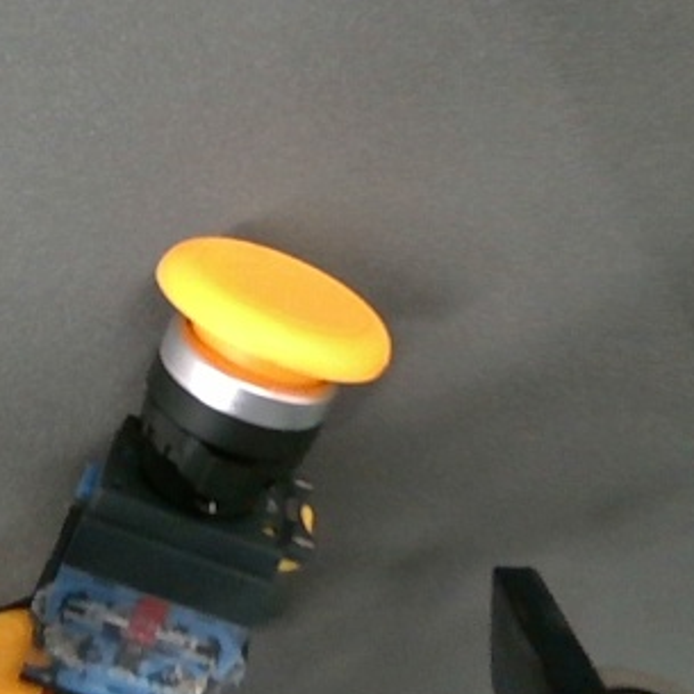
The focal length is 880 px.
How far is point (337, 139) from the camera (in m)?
0.152
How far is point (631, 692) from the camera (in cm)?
11.0
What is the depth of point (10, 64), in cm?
14.6
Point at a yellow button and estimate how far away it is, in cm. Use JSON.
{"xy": [260, 308], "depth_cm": 14.1}
